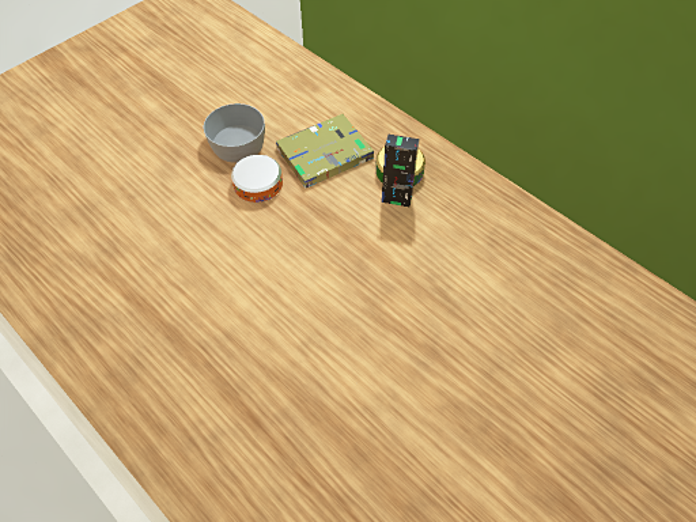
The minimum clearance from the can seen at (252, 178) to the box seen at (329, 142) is 2.4 cm.
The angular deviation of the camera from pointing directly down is 34 deg.
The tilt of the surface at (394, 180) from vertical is 0 deg.
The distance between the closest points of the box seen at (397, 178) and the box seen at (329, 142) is 7.5 cm.
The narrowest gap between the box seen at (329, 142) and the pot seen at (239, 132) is 2.2 cm.
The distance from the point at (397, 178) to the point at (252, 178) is 24.5 cm.
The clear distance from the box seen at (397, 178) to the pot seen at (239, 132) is 23.4 cm.
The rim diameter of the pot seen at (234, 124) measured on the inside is 10.4 cm.
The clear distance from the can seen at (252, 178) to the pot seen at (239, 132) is 1.4 cm.
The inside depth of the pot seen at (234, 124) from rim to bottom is 4.5 cm.
